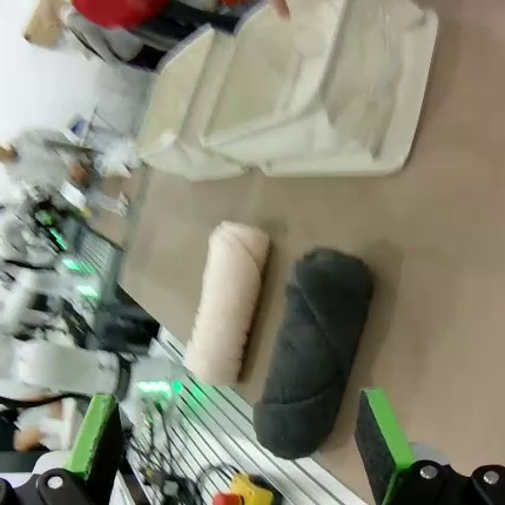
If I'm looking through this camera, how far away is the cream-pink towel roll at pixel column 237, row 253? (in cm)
Depth: 54.4 cm.
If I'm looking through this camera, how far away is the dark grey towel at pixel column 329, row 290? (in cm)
Depth: 37.4 cm.
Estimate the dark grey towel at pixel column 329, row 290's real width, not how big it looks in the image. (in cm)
7.7 cm
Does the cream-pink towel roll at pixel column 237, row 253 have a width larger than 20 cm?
No.
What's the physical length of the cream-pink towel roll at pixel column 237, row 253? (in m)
0.213 m end to end.
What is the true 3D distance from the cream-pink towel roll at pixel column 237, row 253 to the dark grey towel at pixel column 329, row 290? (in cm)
Just about 19.6 cm.
